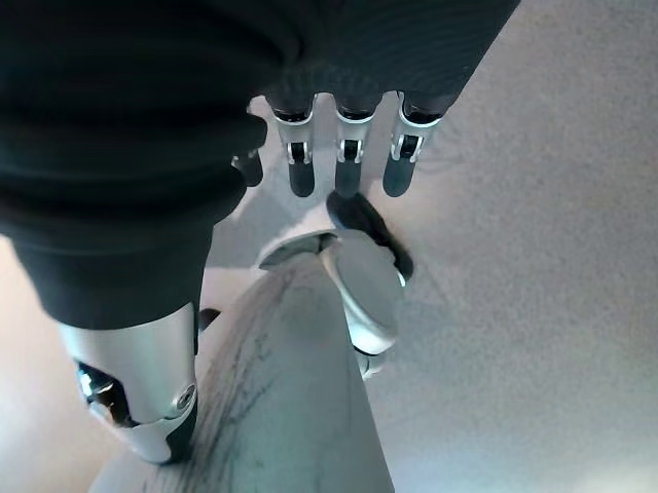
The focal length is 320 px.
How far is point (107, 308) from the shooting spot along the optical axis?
0.067m

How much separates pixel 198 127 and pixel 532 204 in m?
0.584

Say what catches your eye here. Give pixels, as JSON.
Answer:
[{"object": "pale grey floor", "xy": [536, 298]}]

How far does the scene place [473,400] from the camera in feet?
1.960

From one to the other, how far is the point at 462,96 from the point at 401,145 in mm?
446

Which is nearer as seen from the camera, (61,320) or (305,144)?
(61,320)

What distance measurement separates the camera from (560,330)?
1.775ft

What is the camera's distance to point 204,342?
118 millimetres

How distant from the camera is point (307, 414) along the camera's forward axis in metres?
0.096

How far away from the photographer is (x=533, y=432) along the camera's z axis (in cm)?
58.7

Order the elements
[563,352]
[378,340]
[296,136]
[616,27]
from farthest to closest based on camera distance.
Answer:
[563,352] → [616,27] → [378,340] → [296,136]

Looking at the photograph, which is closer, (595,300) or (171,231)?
(171,231)

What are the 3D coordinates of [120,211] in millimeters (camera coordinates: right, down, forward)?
(-35, -9, 58)

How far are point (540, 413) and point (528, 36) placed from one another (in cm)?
60.9

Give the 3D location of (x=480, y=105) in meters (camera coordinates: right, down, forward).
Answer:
(0.254, -0.240, 0.499)

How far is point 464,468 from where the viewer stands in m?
0.631

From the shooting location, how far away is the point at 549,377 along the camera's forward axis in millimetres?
560

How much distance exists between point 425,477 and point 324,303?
68.4 cm
